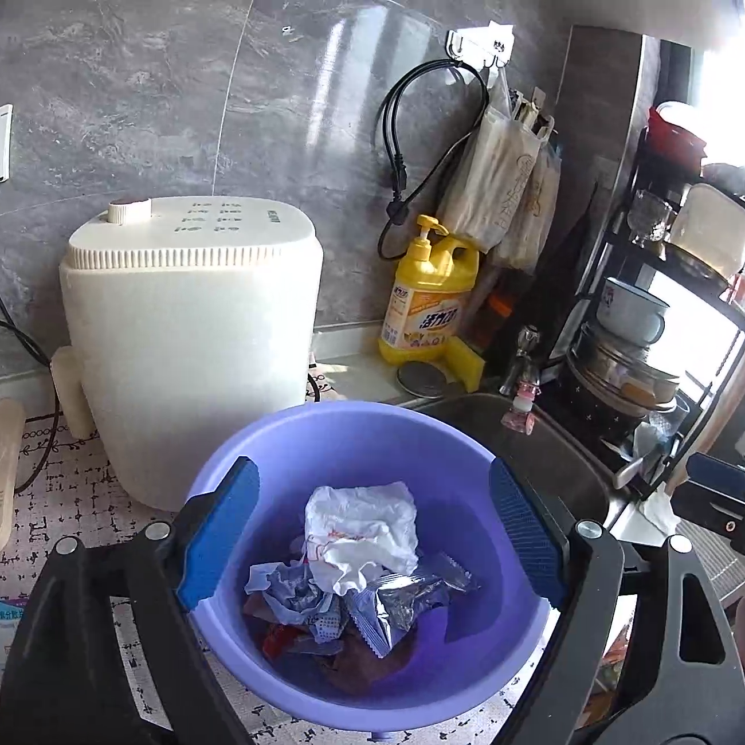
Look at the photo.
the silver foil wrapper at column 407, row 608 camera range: 18.3 cm
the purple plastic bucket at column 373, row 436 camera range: 23.8 cm
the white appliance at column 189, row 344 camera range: 19.4 cm
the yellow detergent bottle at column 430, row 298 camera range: 51.6 cm
